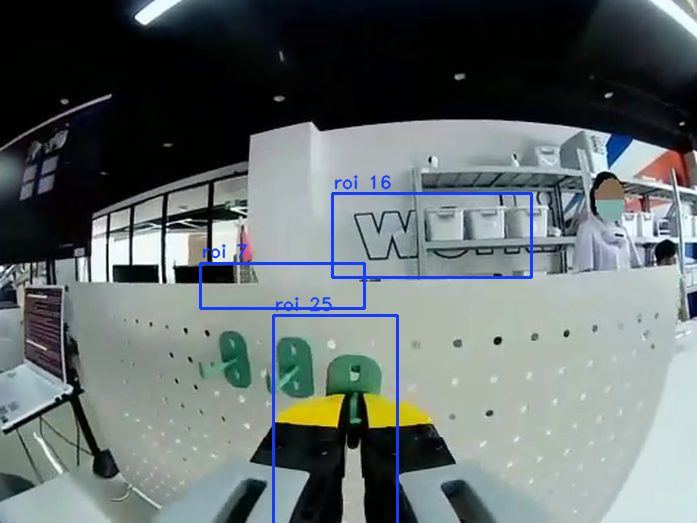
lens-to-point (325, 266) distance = 9.1 ft.
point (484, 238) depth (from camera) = 6.4 ft.
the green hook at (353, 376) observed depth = 0.4 ft.
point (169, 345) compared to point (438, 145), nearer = Point (169, 345).
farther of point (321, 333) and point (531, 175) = Point (531, 175).
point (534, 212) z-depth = 6.1 ft.
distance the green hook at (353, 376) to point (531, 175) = 8.4 ft.
